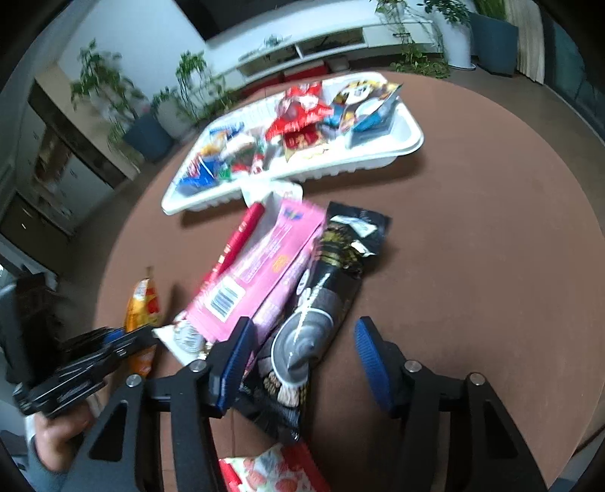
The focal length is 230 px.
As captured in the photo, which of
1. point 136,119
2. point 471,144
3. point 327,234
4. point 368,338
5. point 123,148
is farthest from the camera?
point 123,148

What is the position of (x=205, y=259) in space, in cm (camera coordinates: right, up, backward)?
(-8.5, 0.2, -18.9)

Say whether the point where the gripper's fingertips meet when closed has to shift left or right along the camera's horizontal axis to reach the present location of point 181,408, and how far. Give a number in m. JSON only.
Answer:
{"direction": "left", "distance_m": 0.037}

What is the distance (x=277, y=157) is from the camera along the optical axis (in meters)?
0.217

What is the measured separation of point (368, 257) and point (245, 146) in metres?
0.167

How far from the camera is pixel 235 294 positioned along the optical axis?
119 millimetres

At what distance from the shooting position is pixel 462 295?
106 mm

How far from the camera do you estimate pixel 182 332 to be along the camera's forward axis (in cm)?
12.7

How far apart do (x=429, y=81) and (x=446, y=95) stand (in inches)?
2.25

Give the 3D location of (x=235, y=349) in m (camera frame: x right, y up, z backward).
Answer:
(-0.026, -0.034, -0.083)

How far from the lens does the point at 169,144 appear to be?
177.5 centimetres

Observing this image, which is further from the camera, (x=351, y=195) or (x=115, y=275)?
(x=115, y=275)

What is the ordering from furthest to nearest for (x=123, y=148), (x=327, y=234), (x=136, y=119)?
(x=123, y=148) > (x=136, y=119) > (x=327, y=234)

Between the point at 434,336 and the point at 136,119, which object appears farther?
the point at 136,119

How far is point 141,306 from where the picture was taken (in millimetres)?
146

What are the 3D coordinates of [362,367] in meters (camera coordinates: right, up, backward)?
(0.030, -0.055, -0.110)

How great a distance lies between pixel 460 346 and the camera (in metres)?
0.095

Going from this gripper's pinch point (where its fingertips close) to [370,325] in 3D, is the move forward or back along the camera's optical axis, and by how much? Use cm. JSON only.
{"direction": "back", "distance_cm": 2.9}

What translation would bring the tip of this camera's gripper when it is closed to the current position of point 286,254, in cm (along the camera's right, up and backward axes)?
(-1.1, 4.1, 0.0)

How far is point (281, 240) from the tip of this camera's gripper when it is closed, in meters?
0.052

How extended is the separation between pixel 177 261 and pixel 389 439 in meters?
0.223

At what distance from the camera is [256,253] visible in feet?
0.428

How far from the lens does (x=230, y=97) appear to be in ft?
4.664

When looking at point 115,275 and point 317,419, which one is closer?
point 317,419

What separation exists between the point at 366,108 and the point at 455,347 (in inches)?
7.40

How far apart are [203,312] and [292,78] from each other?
1.914m

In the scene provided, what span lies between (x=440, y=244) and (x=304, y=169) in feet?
0.350
